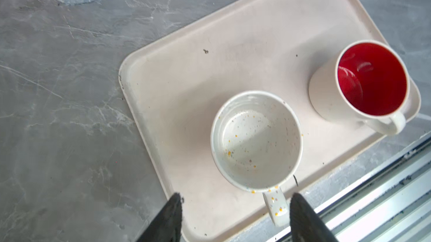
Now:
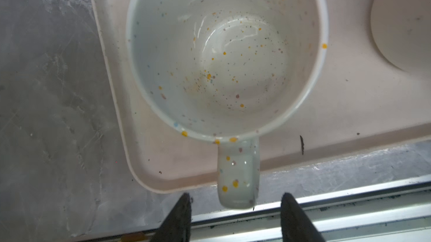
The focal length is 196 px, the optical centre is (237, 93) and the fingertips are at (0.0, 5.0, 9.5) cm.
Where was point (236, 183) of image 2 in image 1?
[281, 209]
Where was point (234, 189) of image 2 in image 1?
[280, 213]
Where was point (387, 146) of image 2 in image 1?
[340, 166]
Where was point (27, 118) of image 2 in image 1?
[74, 230]
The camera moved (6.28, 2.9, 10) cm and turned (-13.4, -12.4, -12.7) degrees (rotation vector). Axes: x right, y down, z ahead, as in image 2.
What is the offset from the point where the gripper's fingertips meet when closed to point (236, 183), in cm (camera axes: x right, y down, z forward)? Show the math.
Match in image 1: (281, 209)
Lens distortion: small
With the camera's turn undone = (281, 209) rotated by (13.4, 12.4, 12.7) degrees = (300, 169)
Shift in x = 300 - 236 = 64 px
Pixels from centre = 300 - 237 = 63 px
Depth = (focal length × move right - pixels from centre × move ahead) / shift = (196 × 6.28 - 63 × 10) / 64 = (1230.88 - 630) / 64 = 600.88 / 64 = 9.4 cm
Right of the camera ≈ -0.1 cm
Down from the camera ≈ 4.1 cm
From the fingertips = (right, down, depth) - fingertips = (-0.1, 4.1, 9.4) - (0.0, 5.0, 9.5) = (-0.1, -0.9, -0.1) cm
If I closed now, would that point be between the fingertips? yes
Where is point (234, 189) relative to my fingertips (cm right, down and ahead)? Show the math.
Match in image 1: (280, 213)
Lens distortion: small
With the camera's turn undone = (280, 213) rotated by (13.4, 12.4, 12.7) degrees = (298, 172)
Shift in x = 298 - 234 = 64 px
Pixels from centre = 298 - 237 = 61 px
Depth = (focal length × move right - pixels from centre × move ahead) / shift = (196 × 6.28 - 61 × 10) / 64 = (1230.88 - 610) / 64 = 620.88 / 64 = 9.7 cm
Right of the camera ≈ -0.2 cm
Down from the camera ≈ 4.4 cm
From the fingertips = (right, down, depth) - fingertips = (-0.2, 4.4, 9.7) - (0.0, 5.0, 9.5) = (-0.2, -0.6, 0.2) cm
If I closed now, would that point be between the fingertips? yes
